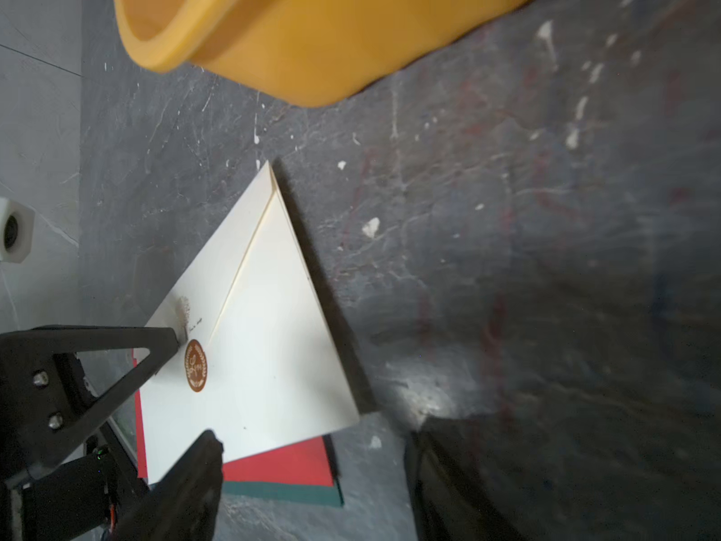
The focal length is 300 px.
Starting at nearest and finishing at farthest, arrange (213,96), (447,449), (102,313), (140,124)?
(447,449) < (213,96) < (140,124) < (102,313)

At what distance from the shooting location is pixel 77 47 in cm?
44.6

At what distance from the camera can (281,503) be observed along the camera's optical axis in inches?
5.38

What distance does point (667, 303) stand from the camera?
70mm

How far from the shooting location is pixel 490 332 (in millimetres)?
88

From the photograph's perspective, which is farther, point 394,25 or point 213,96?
point 213,96

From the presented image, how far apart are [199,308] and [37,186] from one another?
20.01 inches

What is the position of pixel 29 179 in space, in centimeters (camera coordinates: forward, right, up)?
(41.0, -52.3, 13.5)

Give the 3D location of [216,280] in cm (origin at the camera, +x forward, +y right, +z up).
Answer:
(16.1, -8.1, -0.5)

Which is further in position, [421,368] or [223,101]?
[223,101]

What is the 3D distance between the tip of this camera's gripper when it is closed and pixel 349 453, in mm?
26

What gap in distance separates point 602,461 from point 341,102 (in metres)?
0.124

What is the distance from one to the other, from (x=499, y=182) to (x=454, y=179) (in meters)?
0.012

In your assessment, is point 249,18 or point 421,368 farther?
point 421,368

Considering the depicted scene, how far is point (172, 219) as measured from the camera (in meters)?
0.203

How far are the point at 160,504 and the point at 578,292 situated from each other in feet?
0.349

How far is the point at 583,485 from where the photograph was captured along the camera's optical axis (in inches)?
3.04

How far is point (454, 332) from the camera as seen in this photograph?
9.3 cm

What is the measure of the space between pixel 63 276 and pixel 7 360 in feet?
1.582

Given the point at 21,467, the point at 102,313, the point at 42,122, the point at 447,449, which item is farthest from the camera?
the point at 42,122

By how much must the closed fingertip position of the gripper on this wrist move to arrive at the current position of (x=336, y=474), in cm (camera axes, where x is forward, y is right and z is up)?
(2.4, 0.3, -2.4)

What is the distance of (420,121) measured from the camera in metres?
0.099

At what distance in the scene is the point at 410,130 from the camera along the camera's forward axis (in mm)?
101

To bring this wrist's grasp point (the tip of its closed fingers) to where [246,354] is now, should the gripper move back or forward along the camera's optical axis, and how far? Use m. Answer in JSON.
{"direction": "forward", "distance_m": 0.051}

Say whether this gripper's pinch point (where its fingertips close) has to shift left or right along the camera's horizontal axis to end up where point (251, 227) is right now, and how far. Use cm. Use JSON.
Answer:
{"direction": "left", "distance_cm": 4.1}

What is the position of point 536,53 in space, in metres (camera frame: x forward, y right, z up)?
(0.082, 0.043, 0.050)
